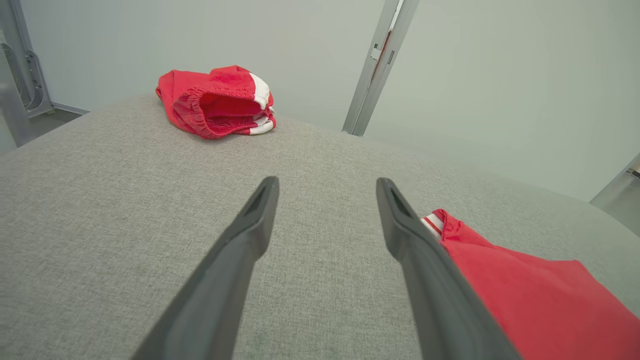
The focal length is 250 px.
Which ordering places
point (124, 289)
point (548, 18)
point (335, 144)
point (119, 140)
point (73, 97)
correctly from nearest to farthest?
point (124, 289)
point (119, 140)
point (335, 144)
point (548, 18)
point (73, 97)

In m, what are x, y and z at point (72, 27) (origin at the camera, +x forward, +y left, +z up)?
(0.638, 0.696, 0.405)

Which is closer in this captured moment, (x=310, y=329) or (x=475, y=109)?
(x=310, y=329)

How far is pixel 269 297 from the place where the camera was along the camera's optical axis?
0.178m

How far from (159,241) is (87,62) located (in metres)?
0.846

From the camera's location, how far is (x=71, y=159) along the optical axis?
0.237m

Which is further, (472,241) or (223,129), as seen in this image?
(223,129)

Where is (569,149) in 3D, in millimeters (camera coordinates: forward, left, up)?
(778, -826, 74)

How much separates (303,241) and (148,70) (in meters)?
0.775

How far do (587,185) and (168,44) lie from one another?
147.2cm

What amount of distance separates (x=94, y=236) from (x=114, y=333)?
0.256ft

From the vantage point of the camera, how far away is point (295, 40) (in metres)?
0.644

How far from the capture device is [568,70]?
0.649 meters

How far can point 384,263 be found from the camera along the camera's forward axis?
0.737 feet

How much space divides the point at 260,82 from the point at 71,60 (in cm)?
75.8

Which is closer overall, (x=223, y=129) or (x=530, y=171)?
(x=223, y=129)

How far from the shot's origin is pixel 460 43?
628 mm

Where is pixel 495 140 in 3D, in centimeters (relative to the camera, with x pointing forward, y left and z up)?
(77.2, -56.0, 10.0)

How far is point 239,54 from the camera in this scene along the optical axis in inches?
26.34

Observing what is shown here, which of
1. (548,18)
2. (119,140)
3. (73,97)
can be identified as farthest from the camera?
(73,97)

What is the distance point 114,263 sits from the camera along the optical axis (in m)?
0.169

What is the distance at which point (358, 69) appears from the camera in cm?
67.7

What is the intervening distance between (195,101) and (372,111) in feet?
1.851
